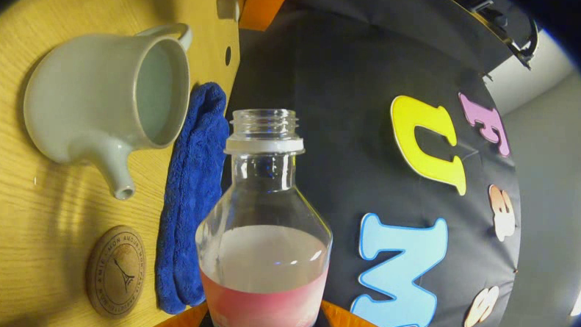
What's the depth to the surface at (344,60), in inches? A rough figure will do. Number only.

27

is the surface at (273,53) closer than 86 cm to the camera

yes

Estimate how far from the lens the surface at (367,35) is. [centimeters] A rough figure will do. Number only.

80

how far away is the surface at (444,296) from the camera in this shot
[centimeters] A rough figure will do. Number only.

49

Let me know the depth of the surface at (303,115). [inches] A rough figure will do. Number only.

24

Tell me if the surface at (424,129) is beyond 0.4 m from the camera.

yes

